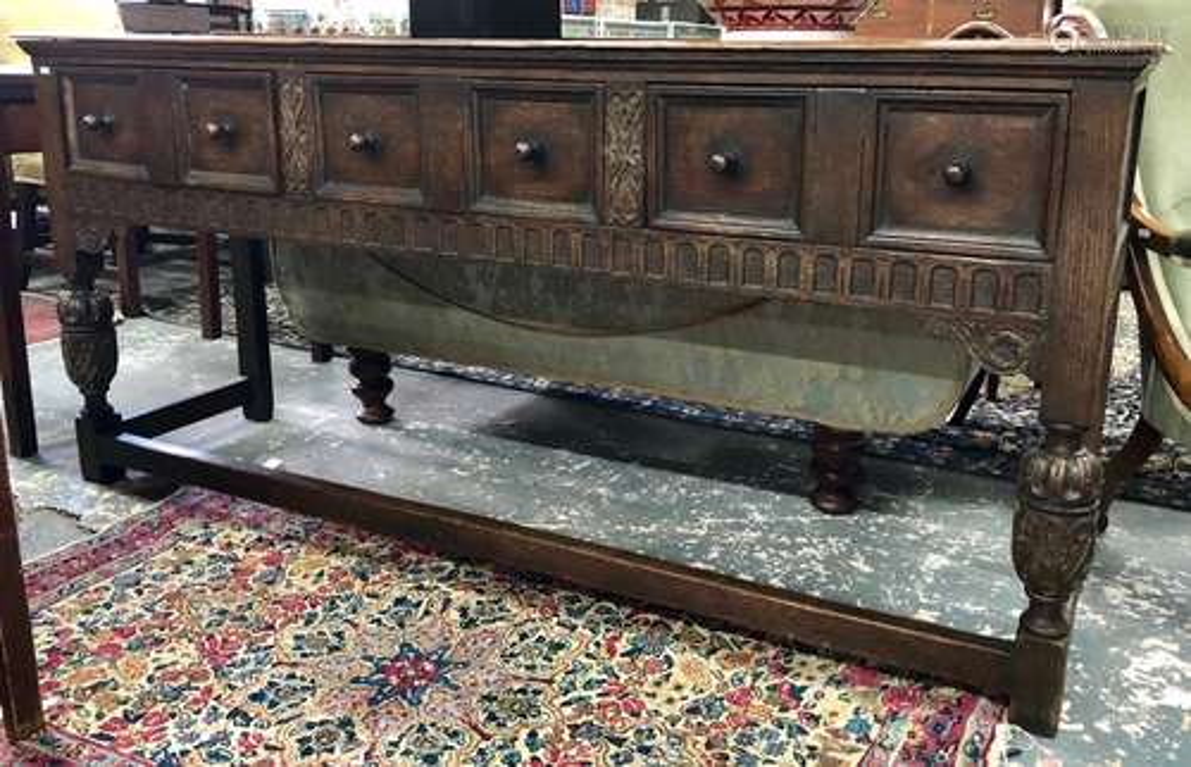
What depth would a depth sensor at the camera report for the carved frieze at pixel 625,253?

The camera is 2.58 m from the carved frieze at pixel 625,253.

